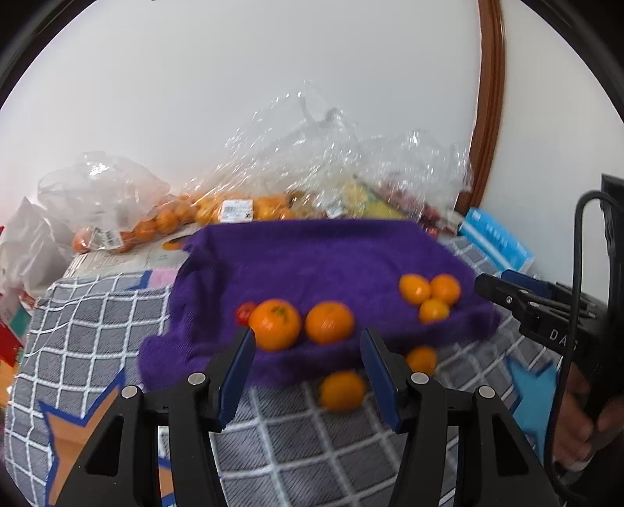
- Could you check which is nearer to the camera, the spot at pixel (309,386) or the spot at pixel (104,251)? Reply in plain English.
- The spot at pixel (309,386) is nearer the lens.
- Please compute the straight-line distance between the spot at pixel (341,140) and the spot at pixel (169,253). Reply in plain English.
- Somewhere around 34.6 centimeters.
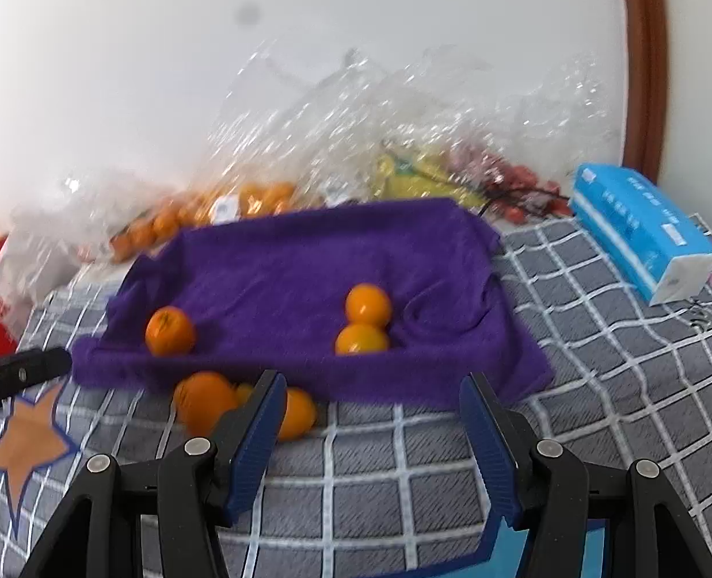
- Could you check which is nearer to the camera, the spot at pixel (323,458) or the spot at pixel (232,98)? Reply in plain English.
- The spot at pixel (323,458) is nearer the lens.
- Please compute the straight-line distance between the spot at pixel (491,257) and the spot at pixel (232,98). Reply in plain English.
- Somewhere around 36.6 centimeters.
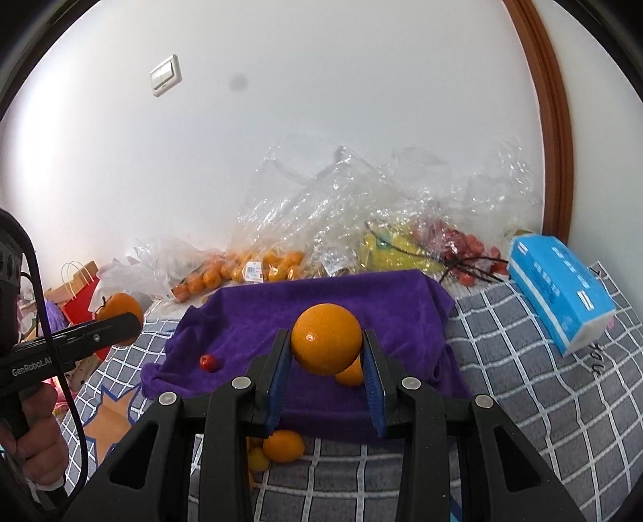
- Could you check which is nearer to the camera, the spot at pixel (320,339) or the spot at pixel (358,195)? Reply in plain English.
- The spot at pixel (320,339) is nearer the lens.
- Please compute the straight-line distance between the spot at pixel (135,184) and the spot at pixel (320,339). Reply in plain English.
- Somewhere around 69.3 centimeters.
